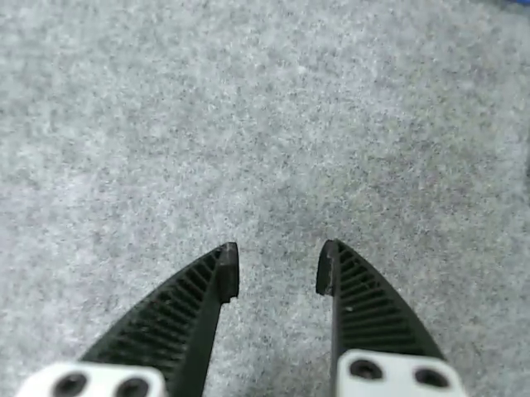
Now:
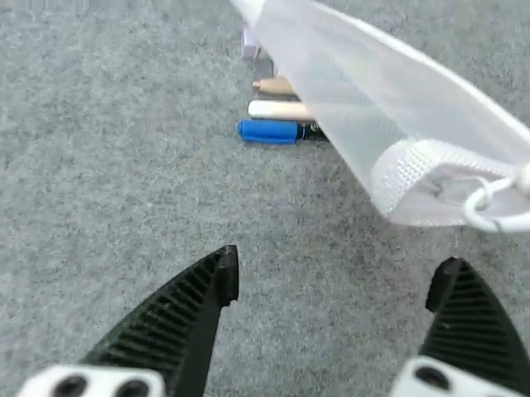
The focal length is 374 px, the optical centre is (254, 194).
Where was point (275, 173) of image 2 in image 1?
[501, 51]
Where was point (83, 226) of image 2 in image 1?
[202, 83]
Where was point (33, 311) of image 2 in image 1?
[128, 189]
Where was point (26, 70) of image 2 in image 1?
out of view
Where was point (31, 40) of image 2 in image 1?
out of view
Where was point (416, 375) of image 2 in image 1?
on the gripper
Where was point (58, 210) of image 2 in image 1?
[170, 53]
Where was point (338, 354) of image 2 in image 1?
[518, 335]
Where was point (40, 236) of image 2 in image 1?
[144, 88]
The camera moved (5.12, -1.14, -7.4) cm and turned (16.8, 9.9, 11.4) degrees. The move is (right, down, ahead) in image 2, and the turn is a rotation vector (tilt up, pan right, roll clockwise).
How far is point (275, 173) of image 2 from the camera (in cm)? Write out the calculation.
Same point in image 1: (501, 51)
Lens distortion: small
With the camera's turn undone = (501, 51) rotated by (-16.8, -9.9, -11.4) degrees = (386, 141)
Shift in x = 386 − 275 = 111 px
Pixels from centre = 386 − 254 = 132 px
Depth = (focal length × move right − pixels from centre × move ahead) ÷ shift = (374 × 5.12 − 132 × (-7.4)) ÷ 111 = (1914.88 − (-976.8)) ÷ 111 = 2891.68 ÷ 111 = 26.1 cm
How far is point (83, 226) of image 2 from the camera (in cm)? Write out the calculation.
Same point in image 1: (202, 83)
Lens distortion: small
With the camera's turn undone = (202, 83) rotated by (-16.8, -9.9, -11.4) degrees = (127, 212)
Shift in x = 127 − 83 = 44 px
Pixels from centre = 127 − 254 = -127 px
Depth = (focal length × move right − pixels from centre × move ahead) ÷ shift = (374 × 5.12 − (-127) × (-7.4)) ÷ 44 = (1914.88 − 939.8) ÷ 44 = 975.08 ÷ 44 = 22.2 cm
